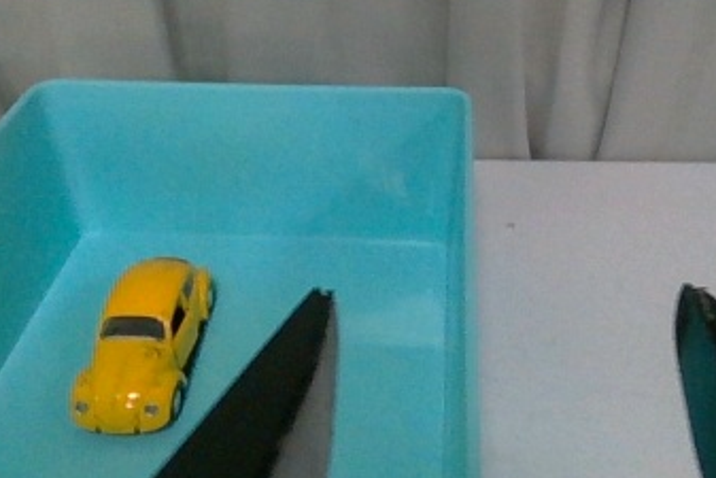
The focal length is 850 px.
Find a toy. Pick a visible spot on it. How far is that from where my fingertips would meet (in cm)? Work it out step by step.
Where the fingertips would meet: pixel (490, 295), depth ≈ 10.2 cm
Toy: pixel (143, 343), depth ≈ 39.3 cm
Ahead = object depth − fingertip depth = 39.3 − 10.2 = 29.1 cm
Right of the fingertips ≈ -13.5 cm
Down from the fingertips ≈ 8.4 cm
Total distance = √(ahead² + right² + down²) = √(29.1² + (-13.5)² + 8.4²) = 33.2 cm
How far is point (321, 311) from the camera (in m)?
0.095
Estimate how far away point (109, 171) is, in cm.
49.0
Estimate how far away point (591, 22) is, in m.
0.519
